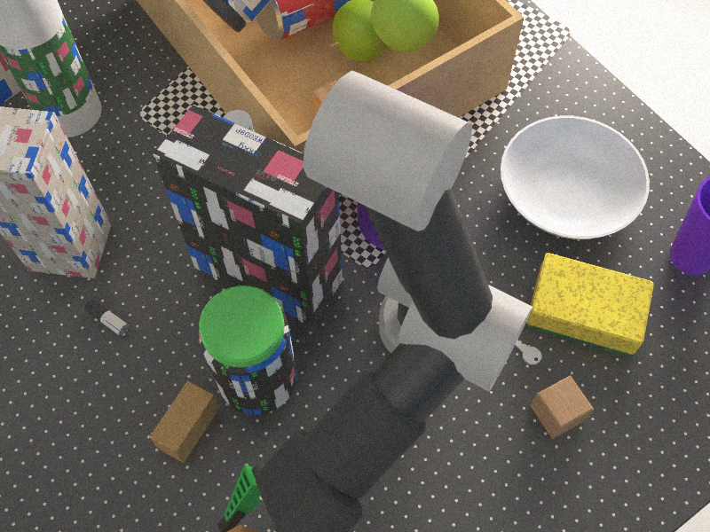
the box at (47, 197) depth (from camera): 76.5 centimetres
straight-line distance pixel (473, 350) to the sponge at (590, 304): 34.2 centimetres
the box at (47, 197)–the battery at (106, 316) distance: 15.6 centimetres
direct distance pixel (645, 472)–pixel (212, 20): 74.2 centimetres
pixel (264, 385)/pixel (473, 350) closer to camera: pixel (473, 350)
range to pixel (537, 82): 102.8 centimetres
